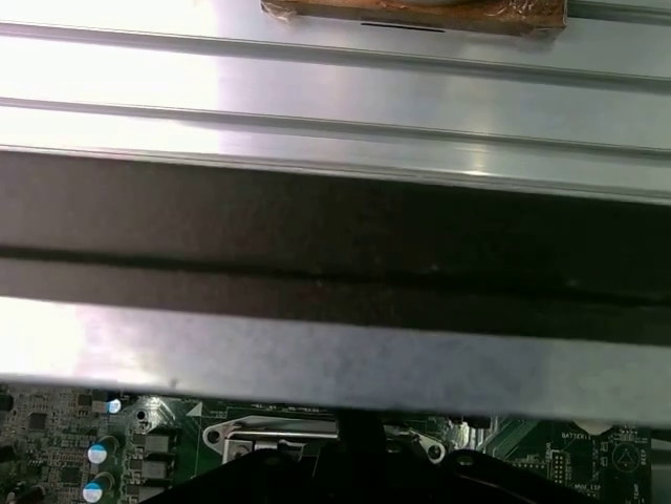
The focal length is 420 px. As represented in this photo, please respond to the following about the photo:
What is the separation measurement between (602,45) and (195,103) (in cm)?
21.8

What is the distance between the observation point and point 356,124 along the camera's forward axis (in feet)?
0.705

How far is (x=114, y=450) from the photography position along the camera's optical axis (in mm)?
172

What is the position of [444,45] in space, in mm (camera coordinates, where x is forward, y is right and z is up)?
(218, 58, 111)

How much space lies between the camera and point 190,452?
0.174m

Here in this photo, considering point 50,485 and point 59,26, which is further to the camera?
point 59,26

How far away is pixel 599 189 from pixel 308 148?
156mm

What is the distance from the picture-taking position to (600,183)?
219 mm

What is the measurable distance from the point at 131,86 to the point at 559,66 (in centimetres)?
22.5

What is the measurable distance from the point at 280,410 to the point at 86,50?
0.671 feet

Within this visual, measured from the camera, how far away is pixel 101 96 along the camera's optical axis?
212mm

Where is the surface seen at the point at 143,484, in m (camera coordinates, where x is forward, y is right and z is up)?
(0.168, -0.078, -0.093)

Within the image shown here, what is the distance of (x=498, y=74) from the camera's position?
0.719 ft

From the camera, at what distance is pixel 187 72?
0.214 meters

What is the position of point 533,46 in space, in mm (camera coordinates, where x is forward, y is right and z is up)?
(219, 106, 112)

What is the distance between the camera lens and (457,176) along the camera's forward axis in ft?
0.713

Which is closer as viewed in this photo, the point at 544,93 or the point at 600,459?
the point at 600,459

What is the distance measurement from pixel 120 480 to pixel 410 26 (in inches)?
10.07

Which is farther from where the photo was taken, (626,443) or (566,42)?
(566,42)

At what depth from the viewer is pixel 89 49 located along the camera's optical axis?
0.699 feet

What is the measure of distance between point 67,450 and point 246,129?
0.548ft
